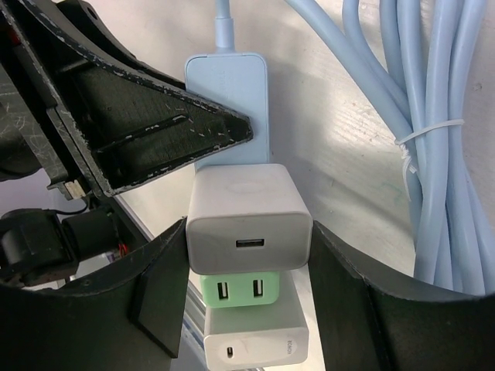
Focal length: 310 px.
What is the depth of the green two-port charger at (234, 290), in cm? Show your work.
Real size: about 3.7 cm
Edge pixels: (202, 292), (278, 288)
Size in the image = sqrt((278 - 202)^2 + (292 - 288)^2) = 76 px
Depth = focal length * real size / size in the image = 310 * 3.7 / 76 = 15.1 cm
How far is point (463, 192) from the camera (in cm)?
13.0
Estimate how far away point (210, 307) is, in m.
0.15
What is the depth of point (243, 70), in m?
0.16
